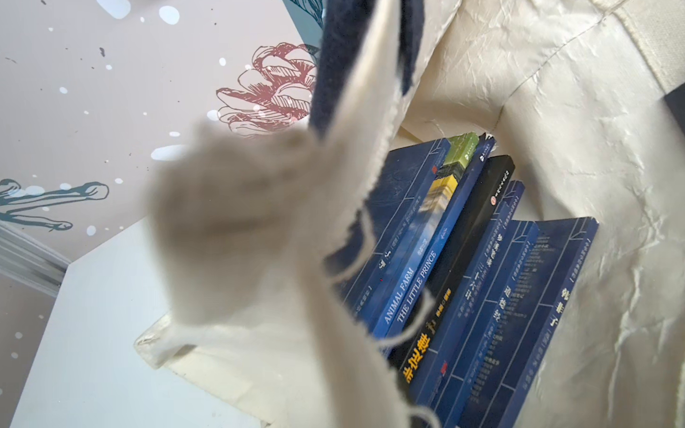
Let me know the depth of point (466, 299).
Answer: 19.8 cm or so.
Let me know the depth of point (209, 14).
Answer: 50.0 cm or so.
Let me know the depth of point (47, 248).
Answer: 61.1 cm or so.
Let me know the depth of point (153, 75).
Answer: 52.2 cm or so.
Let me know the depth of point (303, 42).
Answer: 55.5 cm or so.
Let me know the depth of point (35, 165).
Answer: 54.1 cm or so.
